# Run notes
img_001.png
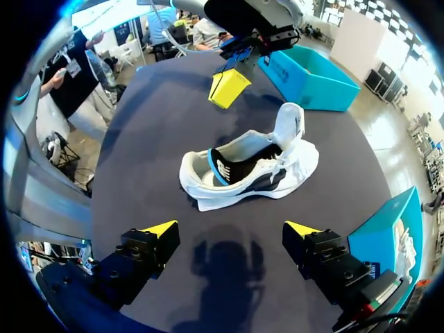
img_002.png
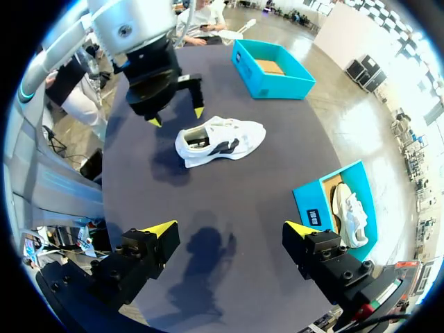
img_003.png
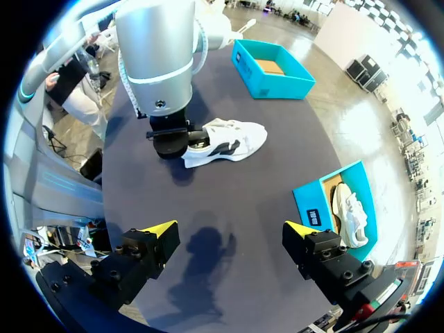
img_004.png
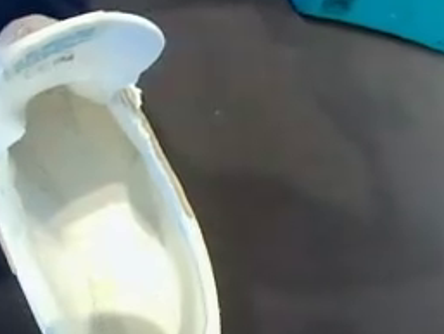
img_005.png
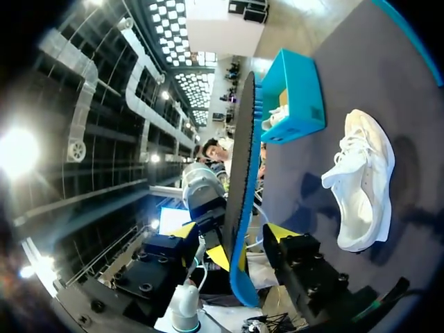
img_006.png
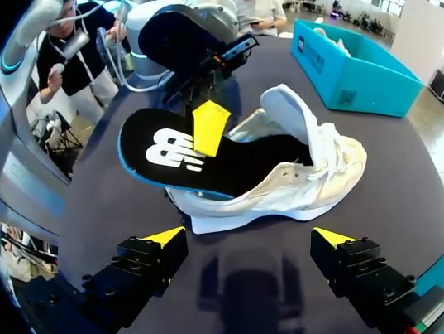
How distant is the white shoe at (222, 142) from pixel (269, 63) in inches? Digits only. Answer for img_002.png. 28.1
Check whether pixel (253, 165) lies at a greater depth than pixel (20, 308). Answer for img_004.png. yes
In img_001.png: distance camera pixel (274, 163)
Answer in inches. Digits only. 8.3
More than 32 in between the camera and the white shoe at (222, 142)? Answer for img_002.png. no
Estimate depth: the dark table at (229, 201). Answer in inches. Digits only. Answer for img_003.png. 16.8
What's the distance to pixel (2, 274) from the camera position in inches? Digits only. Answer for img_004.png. 8.1
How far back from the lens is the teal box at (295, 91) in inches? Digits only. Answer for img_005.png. 14.4
